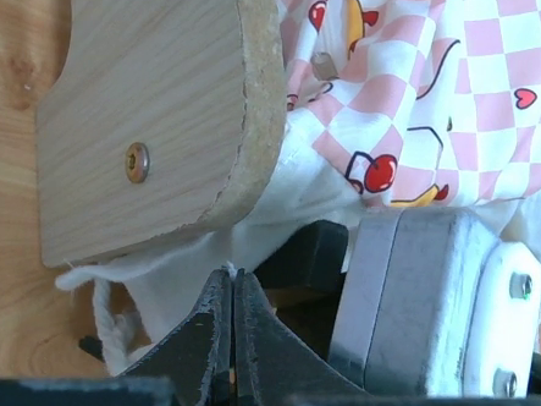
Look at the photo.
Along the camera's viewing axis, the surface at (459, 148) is 8.1 in out.
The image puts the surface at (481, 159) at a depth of 8.6 in.
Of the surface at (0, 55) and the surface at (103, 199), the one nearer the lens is the surface at (103, 199).
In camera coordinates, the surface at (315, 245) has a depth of 6.2 in.
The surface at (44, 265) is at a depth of 8.7 in.
